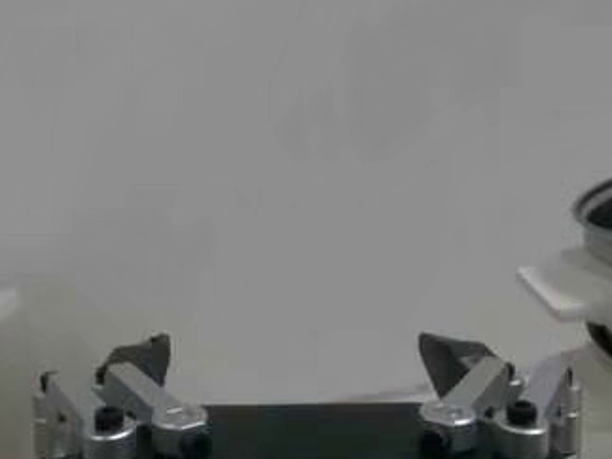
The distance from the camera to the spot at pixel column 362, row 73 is 62.5 cm.
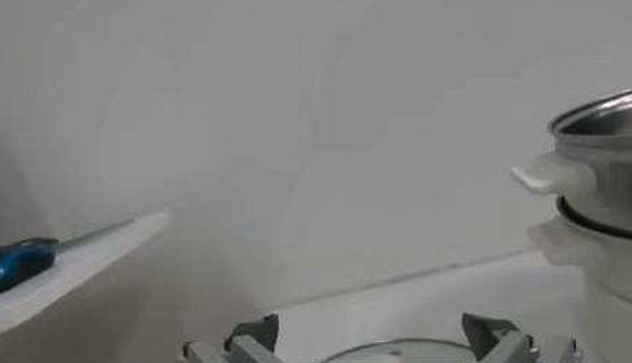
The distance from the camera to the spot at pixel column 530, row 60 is 62.6 cm.
